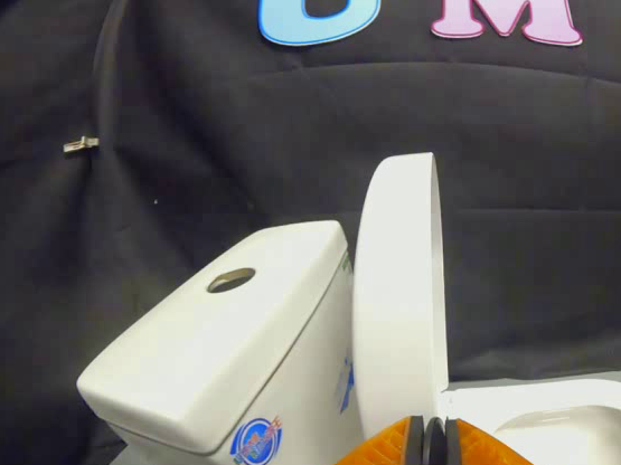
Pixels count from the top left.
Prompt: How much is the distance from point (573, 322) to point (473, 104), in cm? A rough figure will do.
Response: 73

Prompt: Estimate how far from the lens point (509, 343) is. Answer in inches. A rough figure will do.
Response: 34

